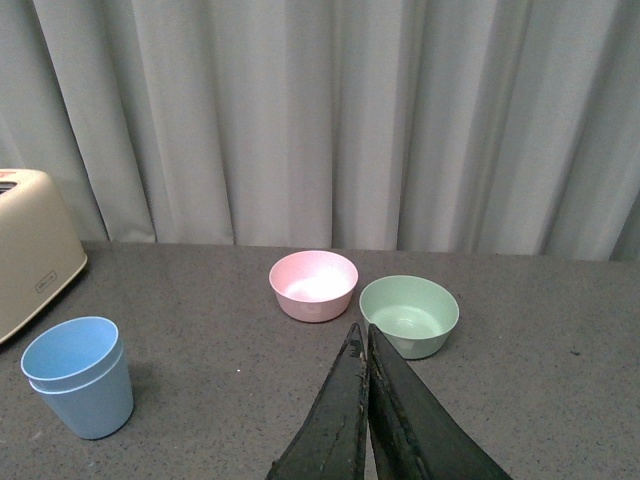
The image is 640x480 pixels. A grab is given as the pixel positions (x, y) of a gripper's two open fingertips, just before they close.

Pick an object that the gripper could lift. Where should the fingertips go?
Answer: [[379, 351], [454, 359]]

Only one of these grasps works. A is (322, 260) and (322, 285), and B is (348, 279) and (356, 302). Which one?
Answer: A

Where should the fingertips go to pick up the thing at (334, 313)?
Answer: [[331, 295], [374, 292]]

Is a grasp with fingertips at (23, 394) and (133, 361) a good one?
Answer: Yes

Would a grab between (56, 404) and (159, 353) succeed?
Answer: No

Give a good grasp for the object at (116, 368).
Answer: [[23, 393], [131, 345]]

